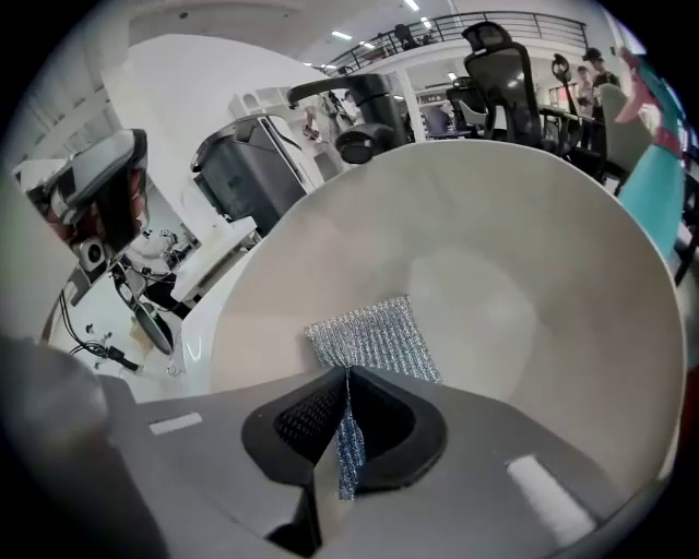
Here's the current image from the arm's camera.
Which has more distance from the camera: the surface at [292, 164] or the surface at [268, 155]? The surface at [292, 164].
Which has more distance from the camera: the surface at [206, 294] or the surface at [234, 168]? The surface at [234, 168].
Which has more distance from the camera: the surface at [315, 176] or the surface at [232, 179]? The surface at [315, 176].
what depth is the surface at [263, 232] at
Roughly is fine. 1102 mm.
what's the real distance the surface at [263, 232] to the surface at [234, 168]
Roughly is fine. 475 mm.
What distance separates the surface at [206, 294] from the surface at [232, 179]? Roughly is fine. 943 mm.
